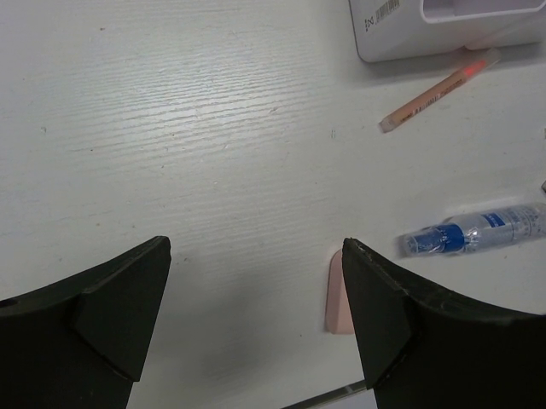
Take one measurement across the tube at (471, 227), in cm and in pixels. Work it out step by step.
Actual span: about 3.0 cm
Edges: (469, 213), (476, 251)
Span in the image = sqrt((476 - 469)^2 + (251 - 213)^2) = 39 px
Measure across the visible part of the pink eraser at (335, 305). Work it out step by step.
Actual span: about 5.2 cm
Edges: (329, 263), (340, 334)
Span in the image = sqrt((340 - 329)^2 + (334 - 263)^2) = 72 px
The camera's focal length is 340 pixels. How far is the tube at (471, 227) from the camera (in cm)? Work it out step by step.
Distance = focal length * actual span / span in the image = 340 * 3.0 / 39 = 26.2 cm
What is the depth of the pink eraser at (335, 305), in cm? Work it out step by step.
Distance = focal length * actual span / span in the image = 340 * 5.2 / 72 = 24.6 cm
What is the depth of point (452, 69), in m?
0.275
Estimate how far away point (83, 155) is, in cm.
21.6
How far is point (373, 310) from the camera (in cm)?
10.5
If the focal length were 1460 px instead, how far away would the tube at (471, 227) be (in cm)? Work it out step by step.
Distance = focal length * actual span / span in the image = 1460 * 3.0 / 39 = 112.3 cm
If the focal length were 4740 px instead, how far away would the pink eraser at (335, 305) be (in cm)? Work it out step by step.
Distance = focal length * actual span / span in the image = 4740 * 5.2 / 72 = 342.3 cm
